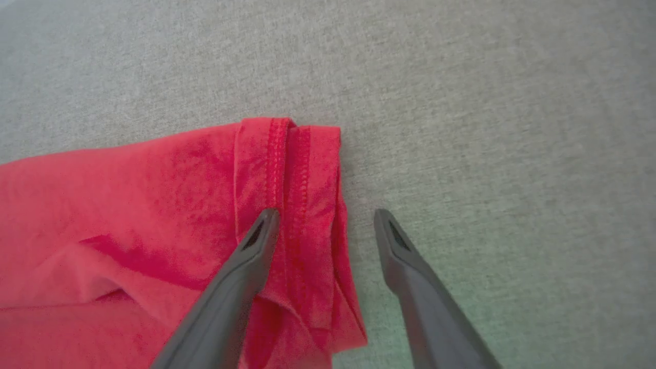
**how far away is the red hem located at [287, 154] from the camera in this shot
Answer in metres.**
Seen from the camera, the red hem located at [287, 154] lies at a depth of 0.101 metres.

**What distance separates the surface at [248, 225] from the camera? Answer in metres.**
The distance between the lens and the surface at [248, 225] is 0.100 metres.

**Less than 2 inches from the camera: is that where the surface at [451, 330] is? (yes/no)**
No.

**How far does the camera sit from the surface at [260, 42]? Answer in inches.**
From where the picture was taken, the surface at [260, 42] is about 5.2 inches away.

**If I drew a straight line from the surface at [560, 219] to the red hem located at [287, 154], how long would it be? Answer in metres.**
Straight-line distance, the surface at [560, 219] to the red hem located at [287, 154]: 0.108 metres.

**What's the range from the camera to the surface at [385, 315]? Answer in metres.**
Looking through the camera, the surface at [385, 315] is about 0.098 metres away.

